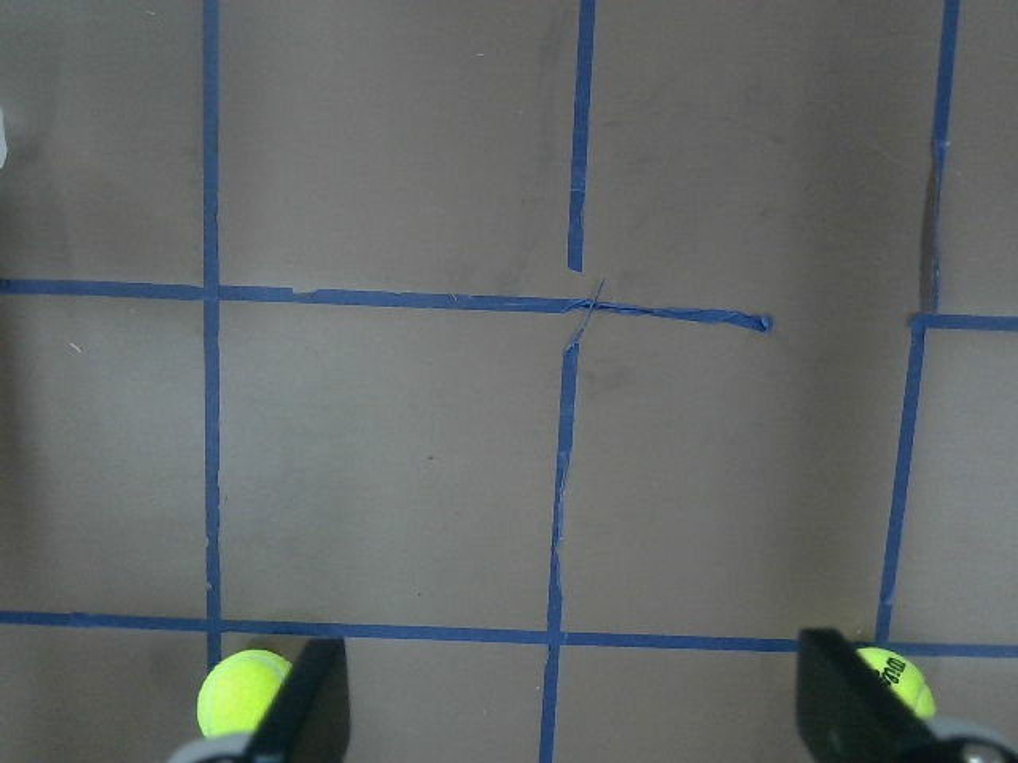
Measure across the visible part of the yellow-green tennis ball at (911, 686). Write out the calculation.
True span ≈ 6.0 cm
Endpoints: (872, 647), (936, 711)
Span in pixels = √((936 - 872)² + (711 - 647)²) = 91 px
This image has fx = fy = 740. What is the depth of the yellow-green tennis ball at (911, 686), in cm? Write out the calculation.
Depth = focal length × true span / span in pixels = 740 × 6.0 / 91 = 48.8 cm
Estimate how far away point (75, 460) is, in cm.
51.2
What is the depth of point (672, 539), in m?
0.52
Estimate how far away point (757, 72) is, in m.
0.48
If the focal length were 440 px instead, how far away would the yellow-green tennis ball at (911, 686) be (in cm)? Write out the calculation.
Depth = focal length × true span / span in pixels = 440 × 6.0 / 91 = 29.0 cm
